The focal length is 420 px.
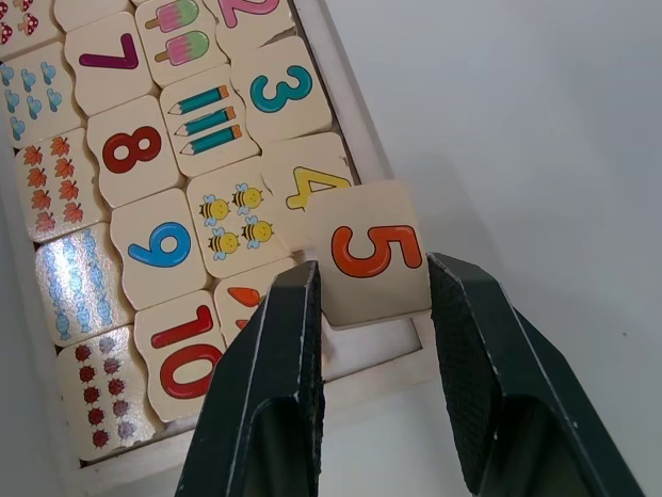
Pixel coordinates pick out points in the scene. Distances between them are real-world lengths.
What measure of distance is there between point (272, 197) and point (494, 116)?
0.251 feet

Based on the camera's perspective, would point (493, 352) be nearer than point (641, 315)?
Yes

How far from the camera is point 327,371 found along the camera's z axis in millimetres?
126

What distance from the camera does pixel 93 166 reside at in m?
0.140

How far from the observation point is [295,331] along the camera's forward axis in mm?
71

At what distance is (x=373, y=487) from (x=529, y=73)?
5.49 inches

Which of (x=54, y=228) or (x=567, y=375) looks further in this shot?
(x=54, y=228)

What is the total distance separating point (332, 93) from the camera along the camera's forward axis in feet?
0.451

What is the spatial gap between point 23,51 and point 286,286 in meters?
0.148

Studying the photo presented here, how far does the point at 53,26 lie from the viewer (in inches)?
5.90

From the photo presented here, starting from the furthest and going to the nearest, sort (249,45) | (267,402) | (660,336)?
(249,45) → (660,336) → (267,402)

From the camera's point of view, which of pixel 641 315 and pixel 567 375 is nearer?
pixel 567 375

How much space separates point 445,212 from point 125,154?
109 millimetres

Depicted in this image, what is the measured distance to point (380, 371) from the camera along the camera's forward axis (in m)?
0.125

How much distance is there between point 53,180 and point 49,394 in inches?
2.84

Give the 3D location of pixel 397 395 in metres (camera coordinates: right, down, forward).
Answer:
(0.020, 0.044, 0.125)

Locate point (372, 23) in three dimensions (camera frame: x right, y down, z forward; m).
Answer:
(0.014, -0.077, 0.140)

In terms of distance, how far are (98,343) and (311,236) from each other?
83 millimetres

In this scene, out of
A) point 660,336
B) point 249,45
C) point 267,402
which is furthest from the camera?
point 249,45

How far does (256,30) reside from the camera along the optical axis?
141 millimetres

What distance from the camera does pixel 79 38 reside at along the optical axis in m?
0.148

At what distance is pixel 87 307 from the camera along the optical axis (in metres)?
0.134

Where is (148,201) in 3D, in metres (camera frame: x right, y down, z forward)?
(-0.061, -0.016, 0.137)
